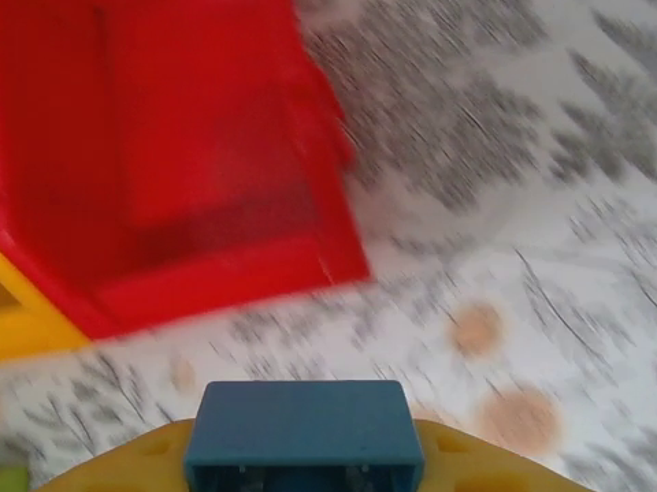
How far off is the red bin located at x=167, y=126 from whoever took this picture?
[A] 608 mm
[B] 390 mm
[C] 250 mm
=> C
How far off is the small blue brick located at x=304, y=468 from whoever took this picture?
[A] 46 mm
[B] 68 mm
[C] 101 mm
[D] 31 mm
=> B
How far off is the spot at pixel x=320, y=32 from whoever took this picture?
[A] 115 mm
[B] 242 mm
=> B
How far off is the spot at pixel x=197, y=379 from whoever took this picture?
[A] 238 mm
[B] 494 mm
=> A
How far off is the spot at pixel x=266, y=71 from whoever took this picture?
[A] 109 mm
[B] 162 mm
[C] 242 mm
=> C
